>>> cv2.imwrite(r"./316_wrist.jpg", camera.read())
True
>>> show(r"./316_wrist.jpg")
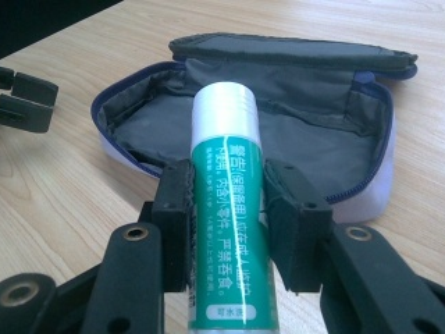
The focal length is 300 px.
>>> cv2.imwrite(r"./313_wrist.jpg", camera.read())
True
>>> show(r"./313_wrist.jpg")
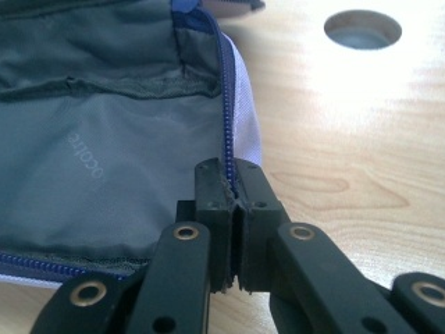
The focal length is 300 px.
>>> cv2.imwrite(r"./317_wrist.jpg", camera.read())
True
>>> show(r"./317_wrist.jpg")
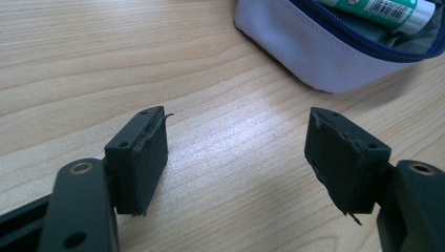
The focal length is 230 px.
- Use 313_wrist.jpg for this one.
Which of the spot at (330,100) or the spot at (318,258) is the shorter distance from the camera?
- The spot at (318,258).
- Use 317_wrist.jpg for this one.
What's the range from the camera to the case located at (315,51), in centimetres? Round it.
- ~13 cm.
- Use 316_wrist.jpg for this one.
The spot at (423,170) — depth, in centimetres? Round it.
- ~22 cm.
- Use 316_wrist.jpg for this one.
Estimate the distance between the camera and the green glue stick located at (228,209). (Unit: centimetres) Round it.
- ~9 cm.
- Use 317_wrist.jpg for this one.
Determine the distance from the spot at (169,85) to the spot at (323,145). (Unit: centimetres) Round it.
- ~9 cm.
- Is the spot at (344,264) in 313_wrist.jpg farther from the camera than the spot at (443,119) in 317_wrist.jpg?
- Nope.
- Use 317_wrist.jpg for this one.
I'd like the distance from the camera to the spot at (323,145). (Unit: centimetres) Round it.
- ~9 cm.
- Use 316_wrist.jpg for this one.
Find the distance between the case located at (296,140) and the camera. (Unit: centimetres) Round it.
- ~23 cm.
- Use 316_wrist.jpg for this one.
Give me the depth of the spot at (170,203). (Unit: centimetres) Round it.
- ~7 cm.
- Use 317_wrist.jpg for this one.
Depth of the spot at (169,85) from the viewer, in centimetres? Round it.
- ~13 cm.
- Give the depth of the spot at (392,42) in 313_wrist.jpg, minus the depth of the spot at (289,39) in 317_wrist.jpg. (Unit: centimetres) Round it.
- 7 cm.
